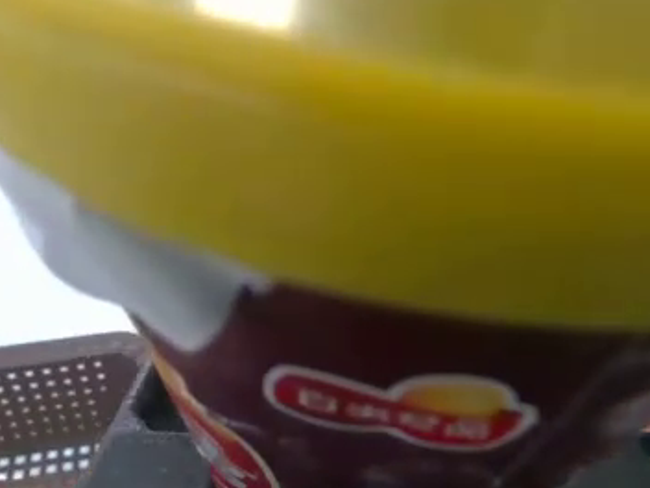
> What's the depth to the surface at column 65, row 474? Round it.
around 40cm
> Tell me the distance between the camera and the surface at column 65, row 453. Round it.
around 41cm
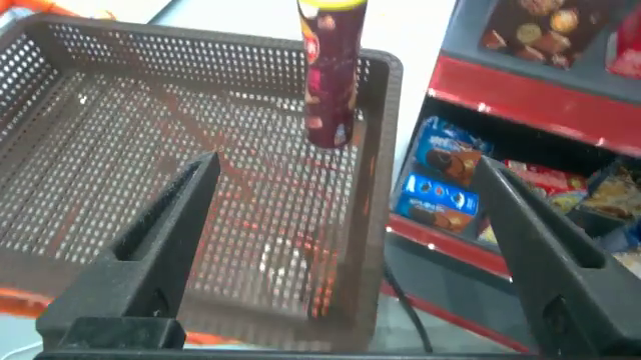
> What's the depth to the surface at column 90, row 37? Round it.
around 44cm
> Tell me the distance between the camera and the surface at column 613, row 184. Round it.
around 58cm
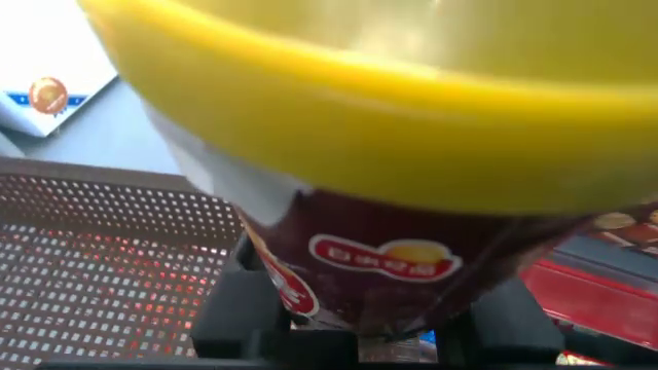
> What's the depth to the surface at column 615, row 255? Round it.
around 22cm
> Tell me the distance between the camera and the surface at column 621, row 292. Round it.
around 21cm
